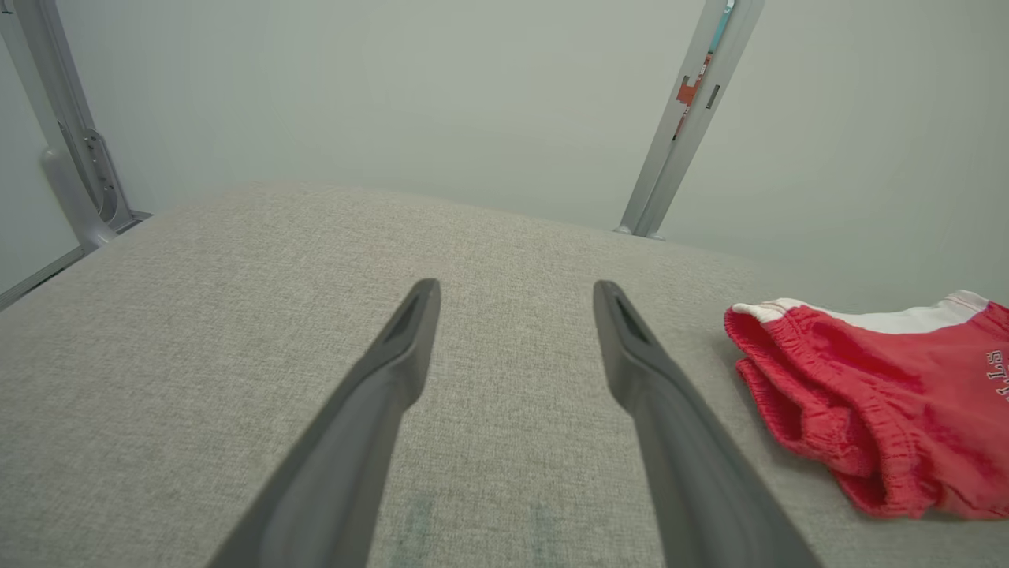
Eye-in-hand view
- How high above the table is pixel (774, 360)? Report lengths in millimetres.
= 24
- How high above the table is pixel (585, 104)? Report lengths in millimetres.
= 49
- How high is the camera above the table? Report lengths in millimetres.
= 171
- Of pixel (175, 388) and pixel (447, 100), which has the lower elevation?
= pixel (175, 388)
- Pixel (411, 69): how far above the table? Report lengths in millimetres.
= 59
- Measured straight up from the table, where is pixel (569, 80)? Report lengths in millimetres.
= 78
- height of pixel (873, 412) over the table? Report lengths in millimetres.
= 39
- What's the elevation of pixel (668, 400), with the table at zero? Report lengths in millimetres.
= 114
